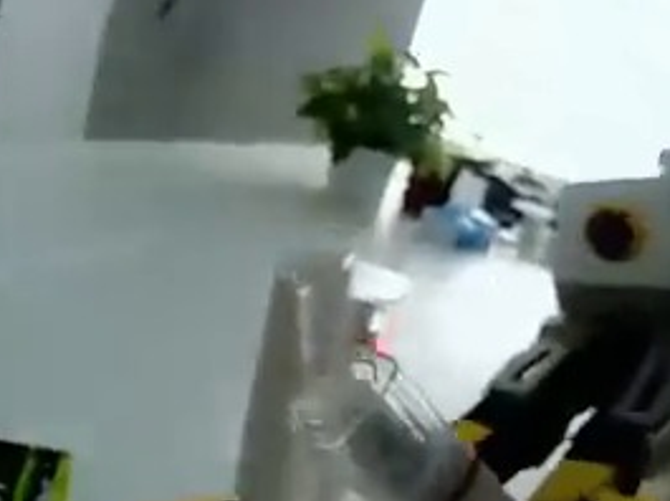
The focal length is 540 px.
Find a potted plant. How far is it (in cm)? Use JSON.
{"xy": [377, 112], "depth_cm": 107.8}
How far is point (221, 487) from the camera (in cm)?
30.4
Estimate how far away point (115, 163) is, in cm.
95.7
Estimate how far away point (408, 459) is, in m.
0.126
